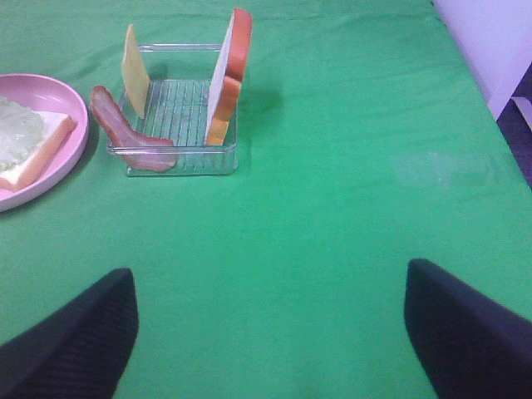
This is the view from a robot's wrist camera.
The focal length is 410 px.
To reach the bread at (226, 82), the hand has to go left.
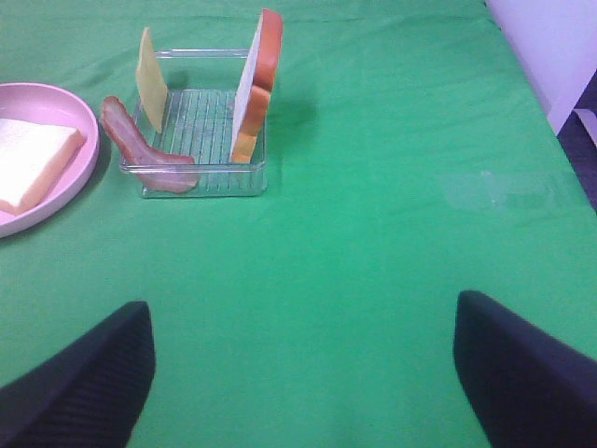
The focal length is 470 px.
To reach the bread slice at (254, 92), the hand has to go left.
